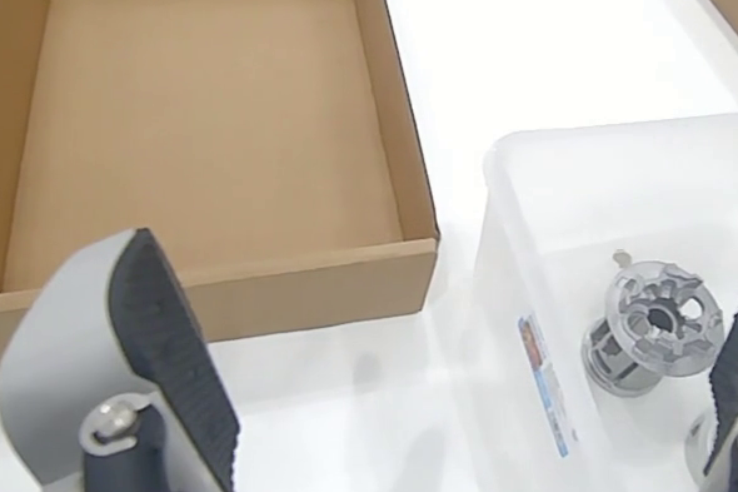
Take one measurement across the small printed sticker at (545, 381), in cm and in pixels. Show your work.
Actual span ~ 5.6 cm
Endpoints: (524, 316), (570, 454)
Apparent span = sqrt((570 - 524)**2 + (454 - 316)**2) = 145 px
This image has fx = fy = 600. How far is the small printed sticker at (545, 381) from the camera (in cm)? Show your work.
Depth = focal length * actual span / apparent span = 600 * 5.6 / 145 = 23.2 cm
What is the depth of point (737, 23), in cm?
46.0
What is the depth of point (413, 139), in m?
0.293
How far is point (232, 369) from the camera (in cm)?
29.6
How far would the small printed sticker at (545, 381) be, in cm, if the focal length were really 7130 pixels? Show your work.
Depth = focal length * actual span / apparent span = 7130 * 5.6 / 145 = 275.4 cm
